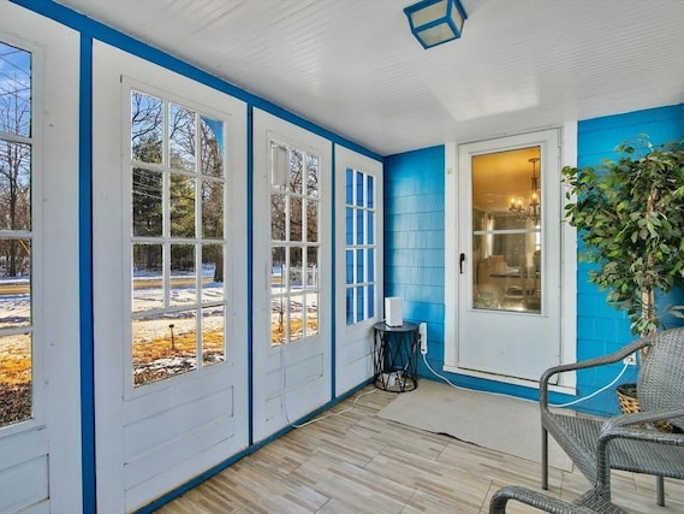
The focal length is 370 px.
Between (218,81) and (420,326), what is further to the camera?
(420,326)

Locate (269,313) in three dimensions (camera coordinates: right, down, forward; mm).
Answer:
(-497, 387, 2515)

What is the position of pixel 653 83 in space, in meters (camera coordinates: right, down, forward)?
(1.96, -1.09, 2.42)

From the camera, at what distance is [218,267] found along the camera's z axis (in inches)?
86.2

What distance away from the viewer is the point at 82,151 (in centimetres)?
159

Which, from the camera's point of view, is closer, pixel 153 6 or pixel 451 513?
pixel 153 6

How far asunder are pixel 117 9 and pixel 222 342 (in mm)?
1736

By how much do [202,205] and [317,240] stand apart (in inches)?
43.1

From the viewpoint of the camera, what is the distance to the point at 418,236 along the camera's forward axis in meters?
3.82

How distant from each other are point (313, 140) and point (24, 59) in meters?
1.84

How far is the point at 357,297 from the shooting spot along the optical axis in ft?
11.7

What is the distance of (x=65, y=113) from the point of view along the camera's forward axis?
5.00 feet

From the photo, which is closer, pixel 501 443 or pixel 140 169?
pixel 140 169

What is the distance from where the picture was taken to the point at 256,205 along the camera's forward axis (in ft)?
7.92

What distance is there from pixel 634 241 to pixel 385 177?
7.37 feet

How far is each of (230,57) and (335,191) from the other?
1449mm

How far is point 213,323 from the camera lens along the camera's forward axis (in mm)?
2155

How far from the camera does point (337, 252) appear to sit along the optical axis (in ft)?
10.6

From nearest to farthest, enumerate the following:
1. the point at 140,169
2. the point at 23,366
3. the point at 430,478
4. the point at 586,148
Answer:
the point at 23,366 < the point at 140,169 < the point at 430,478 < the point at 586,148

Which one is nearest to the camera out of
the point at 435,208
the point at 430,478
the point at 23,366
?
the point at 23,366

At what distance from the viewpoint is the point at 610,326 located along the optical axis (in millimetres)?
2968

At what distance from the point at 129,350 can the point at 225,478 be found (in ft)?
3.17

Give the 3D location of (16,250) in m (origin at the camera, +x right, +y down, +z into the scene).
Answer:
(-1.30, -0.02, 1.42)
